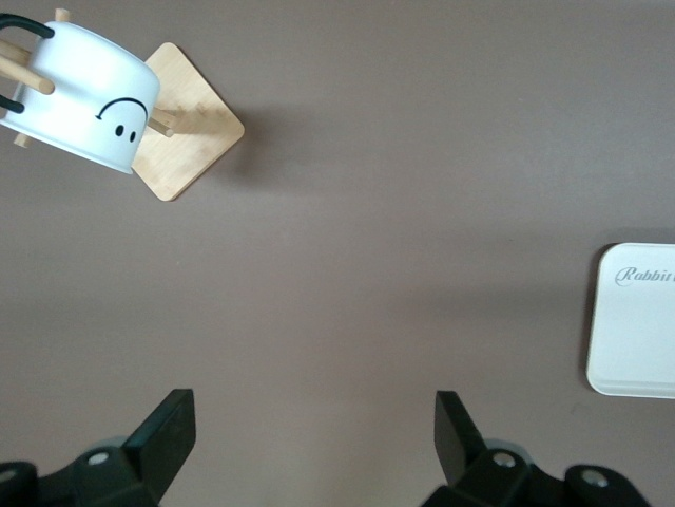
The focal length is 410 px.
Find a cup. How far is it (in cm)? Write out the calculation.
Position in the image: (95, 116)
Endpoints: (48, 142), (88, 31)
Size in pixels = sqrt((88 - 48)^2 + (142 - 31)^2) = 118 px
True size ≈ 8.6 cm
Depth = focal length * true size / size in pixels = 410 * 8.6 / 118 = 29.9 cm
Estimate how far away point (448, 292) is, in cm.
58.7
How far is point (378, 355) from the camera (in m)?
0.61
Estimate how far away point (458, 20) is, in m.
0.54
